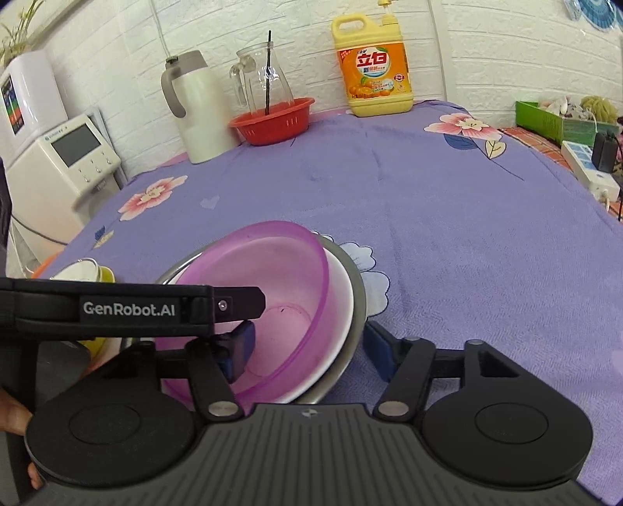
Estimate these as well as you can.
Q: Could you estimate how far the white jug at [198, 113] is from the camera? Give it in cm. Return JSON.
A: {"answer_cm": 52.4}
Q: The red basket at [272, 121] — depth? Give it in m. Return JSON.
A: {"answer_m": 0.503}
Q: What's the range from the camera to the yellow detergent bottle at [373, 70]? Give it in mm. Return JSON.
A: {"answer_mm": 496}
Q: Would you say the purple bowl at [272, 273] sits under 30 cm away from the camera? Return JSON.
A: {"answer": true}
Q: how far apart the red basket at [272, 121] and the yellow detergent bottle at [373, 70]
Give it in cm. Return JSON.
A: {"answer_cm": 23.5}
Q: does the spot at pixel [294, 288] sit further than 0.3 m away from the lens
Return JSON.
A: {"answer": false}
